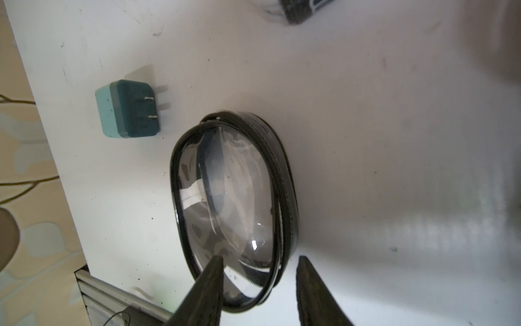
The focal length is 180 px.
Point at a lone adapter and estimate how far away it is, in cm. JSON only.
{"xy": [128, 113], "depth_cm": 13.7}
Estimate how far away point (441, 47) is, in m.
0.068
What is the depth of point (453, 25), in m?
0.066
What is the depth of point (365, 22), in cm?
7.8
